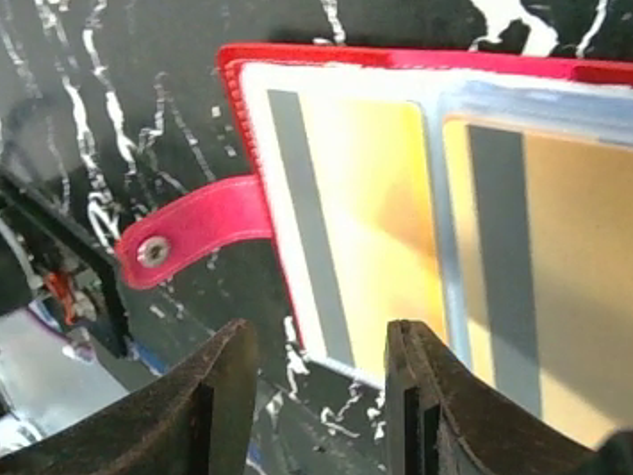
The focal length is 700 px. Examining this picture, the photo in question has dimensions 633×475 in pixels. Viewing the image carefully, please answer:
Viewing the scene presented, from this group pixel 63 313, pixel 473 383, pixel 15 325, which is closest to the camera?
pixel 473 383

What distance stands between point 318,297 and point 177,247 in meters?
0.043

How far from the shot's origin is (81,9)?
25.5 centimetres

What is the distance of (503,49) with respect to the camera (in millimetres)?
134

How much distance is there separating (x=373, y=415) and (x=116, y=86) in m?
0.150

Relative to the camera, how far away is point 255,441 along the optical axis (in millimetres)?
327

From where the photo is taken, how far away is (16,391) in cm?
81.3

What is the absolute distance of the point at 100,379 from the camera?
1.619 feet

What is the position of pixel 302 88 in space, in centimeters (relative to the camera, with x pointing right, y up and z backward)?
(-0.3, 3.5, -16.7)

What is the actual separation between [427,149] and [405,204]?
1.7cm

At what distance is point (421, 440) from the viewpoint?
0.343 ft

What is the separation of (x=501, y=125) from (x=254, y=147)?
85 millimetres

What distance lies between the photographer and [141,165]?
0.278m

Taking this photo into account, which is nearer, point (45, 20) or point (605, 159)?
point (605, 159)

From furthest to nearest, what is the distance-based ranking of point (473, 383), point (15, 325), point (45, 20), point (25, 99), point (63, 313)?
point (15, 325)
point (63, 313)
point (25, 99)
point (45, 20)
point (473, 383)

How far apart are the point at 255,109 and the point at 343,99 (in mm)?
31

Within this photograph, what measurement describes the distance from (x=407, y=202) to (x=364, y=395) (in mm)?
95

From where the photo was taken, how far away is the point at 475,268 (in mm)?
150

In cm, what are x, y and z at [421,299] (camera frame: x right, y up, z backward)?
(2.6, -1.5, -17.1)

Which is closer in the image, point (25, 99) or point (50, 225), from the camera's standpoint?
point (25, 99)

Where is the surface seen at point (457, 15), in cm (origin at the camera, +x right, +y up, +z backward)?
(2.8, 4.4, -13.8)

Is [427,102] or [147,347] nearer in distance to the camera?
[427,102]

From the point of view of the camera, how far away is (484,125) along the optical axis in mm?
131
